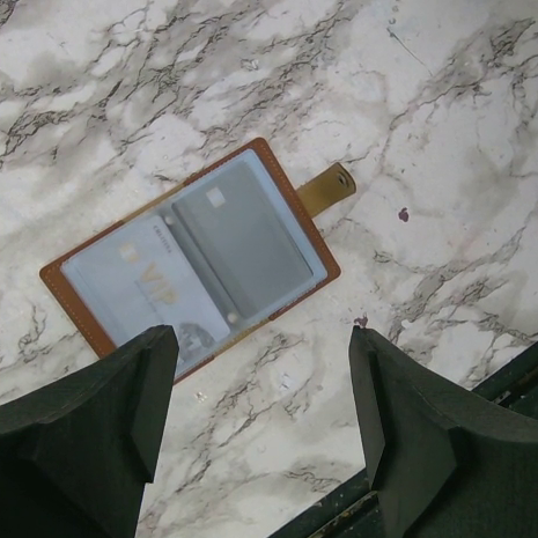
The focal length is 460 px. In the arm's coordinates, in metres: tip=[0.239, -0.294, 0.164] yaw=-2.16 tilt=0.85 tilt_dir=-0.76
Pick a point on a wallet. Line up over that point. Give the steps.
Wallet: at (226, 251)
Going straight down, the gripper lands at: (227, 302)
Error right in the image ≈ -0.001 m
Error up in the image ≈ 0.032 m
Image right, in the arm's axes = (cos(yaw), sin(yaw)) = (cos(-2.16), sin(-2.16)) = (-0.556, -0.831)
Image up, in the arm's axes = (-sin(yaw), cos(yaw)) = (0.831, -0.556)
Move = error right × image right + error up × image up = -0.001 × (-0.556, -0.831) + 0.032 × (0.831, -0.556) = (0.027, -0.017) m
Target = tip + move = (0.239, -0.294) + (0.027, -0.017) = (0.266, -0.311) m
Distance to move = √(0.027² + (-0.017)²) = 0.032 m
Already lined up (within 0.02 m)? 0.032 ≥ 0.02, so no
